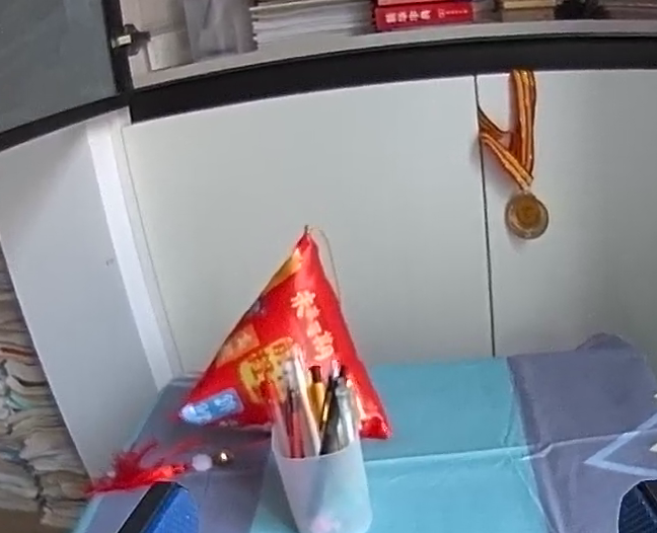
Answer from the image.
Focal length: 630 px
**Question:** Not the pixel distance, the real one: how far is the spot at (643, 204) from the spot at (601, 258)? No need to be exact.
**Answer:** 0.10 metres.

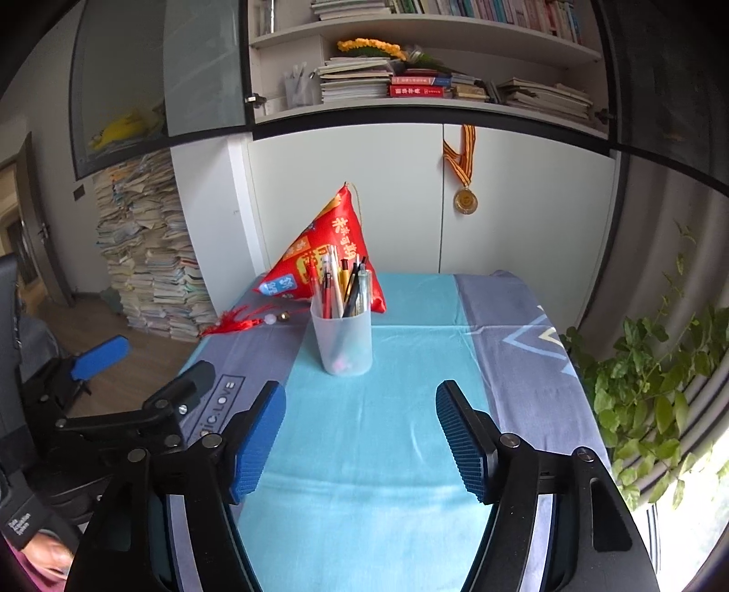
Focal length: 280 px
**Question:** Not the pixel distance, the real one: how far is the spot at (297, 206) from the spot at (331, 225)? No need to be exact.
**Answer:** 0.38 metres.

